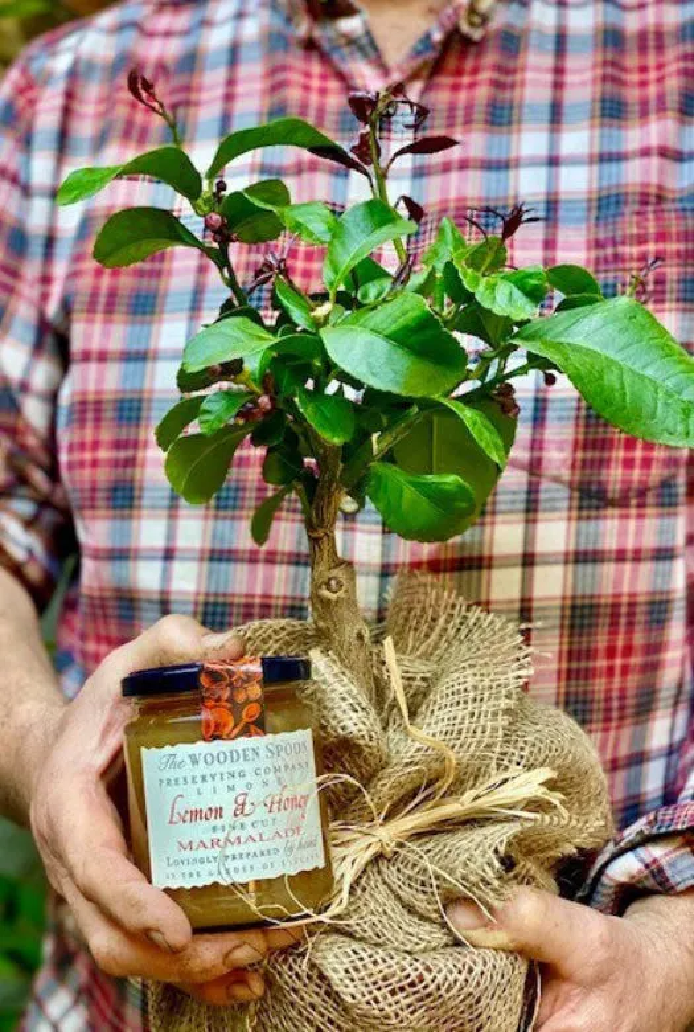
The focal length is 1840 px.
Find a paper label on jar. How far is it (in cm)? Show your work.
Location: (233, 810)
Opposite edges: (147, 826), (317, 794)
Size in pixels = sqrt((317 - 147)**2 + (826 - 794)**2) = 173 px
Actual size ~ 6.6 cm
Depth = focal length * actual size / size in pixels = 1840 * 6.6 / 173 = 70.2 cm
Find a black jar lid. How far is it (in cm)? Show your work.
Location: (193, 670)
Opposite edges: (120, 684), (309, 666)
Size in pixels = sqrt((309 - 120)**2 + (684 - 666)**2) = 190 px
Actual size ~ 7.3 cm
Depth = focal length * actual size / size in pixels = 1840 * 7.3 / 190 = 70.7 cm
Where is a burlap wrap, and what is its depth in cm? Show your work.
Location: (438, 864)
Opposite edges: (354, 1031), (489, 614)
Size in pixels = sqrt((489 - 354)**2 + (1031 - 614)**2) = 438 px
Actual size ~ 18.0 cm
Depth = focal length * actual size / size in pixels = 1840 * 18.0 / 438 = 75.6 cm
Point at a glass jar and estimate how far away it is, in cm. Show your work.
Location: (229, 789)
Opposite edges: (202, 664), (255, 924)
Size in pixels = sqrt((255 - 202)**2 + (924 - 664)**2) = 265 px
Actual size ~ 10.1 cm
Depth = focal length * actual size / size in pixels = 1840 * 10.1 / 265 = 70.1 cm
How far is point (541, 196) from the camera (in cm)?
99.6
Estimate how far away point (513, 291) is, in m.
0.678
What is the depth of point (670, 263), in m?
0.974
